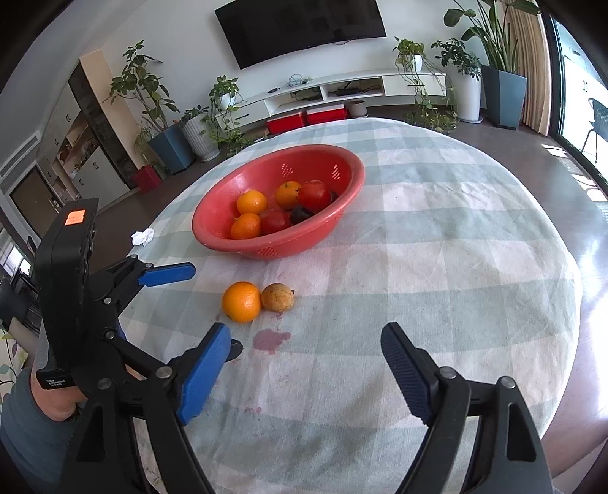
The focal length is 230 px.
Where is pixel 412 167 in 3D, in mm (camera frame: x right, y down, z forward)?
(153, -138, 288)

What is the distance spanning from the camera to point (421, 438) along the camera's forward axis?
10.6 cm

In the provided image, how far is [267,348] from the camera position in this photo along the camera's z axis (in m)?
0.185

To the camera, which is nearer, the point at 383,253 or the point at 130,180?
the point at 383,253

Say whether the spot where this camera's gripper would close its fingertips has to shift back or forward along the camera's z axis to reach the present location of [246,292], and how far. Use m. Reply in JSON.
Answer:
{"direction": "forward", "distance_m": 0.064}

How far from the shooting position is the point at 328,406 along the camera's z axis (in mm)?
142

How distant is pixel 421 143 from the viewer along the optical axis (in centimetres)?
33.0

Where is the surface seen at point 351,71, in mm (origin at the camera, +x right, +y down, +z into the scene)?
(420, -1730, 1534)

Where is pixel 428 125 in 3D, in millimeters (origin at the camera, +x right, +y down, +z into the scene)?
(929, -1038, 1347)

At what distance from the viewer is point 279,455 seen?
123 mm

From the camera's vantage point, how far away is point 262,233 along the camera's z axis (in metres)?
0.257

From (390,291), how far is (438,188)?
0.163 meters

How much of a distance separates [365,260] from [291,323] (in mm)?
89

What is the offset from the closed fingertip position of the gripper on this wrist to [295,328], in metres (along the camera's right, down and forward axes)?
(-0.009, 0.017, 0.062)

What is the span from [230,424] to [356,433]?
0.098 meters

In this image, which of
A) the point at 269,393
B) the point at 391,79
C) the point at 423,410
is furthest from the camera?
the point at 391,79

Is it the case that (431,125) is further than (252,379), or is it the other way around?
(431,125)

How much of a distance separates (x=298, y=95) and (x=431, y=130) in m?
1.248

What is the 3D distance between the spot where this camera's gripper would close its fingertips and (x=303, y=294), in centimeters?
8.2

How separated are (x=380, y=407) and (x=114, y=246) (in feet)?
8.295

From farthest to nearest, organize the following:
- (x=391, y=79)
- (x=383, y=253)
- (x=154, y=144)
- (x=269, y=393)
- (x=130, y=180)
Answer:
(x=130, y=180)
(x=154, y=144)
(x=391, y=79)
(x=383, y=253)
(x=269, y=393)

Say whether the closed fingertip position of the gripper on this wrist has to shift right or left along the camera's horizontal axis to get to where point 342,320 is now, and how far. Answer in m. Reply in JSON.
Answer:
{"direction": "right", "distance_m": 0.029}

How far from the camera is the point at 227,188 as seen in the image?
291 mm

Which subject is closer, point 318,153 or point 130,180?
point 318,153

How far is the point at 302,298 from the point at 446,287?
128 millimetres

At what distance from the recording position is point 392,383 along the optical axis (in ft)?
0.455

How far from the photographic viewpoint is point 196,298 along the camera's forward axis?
0.246 metres
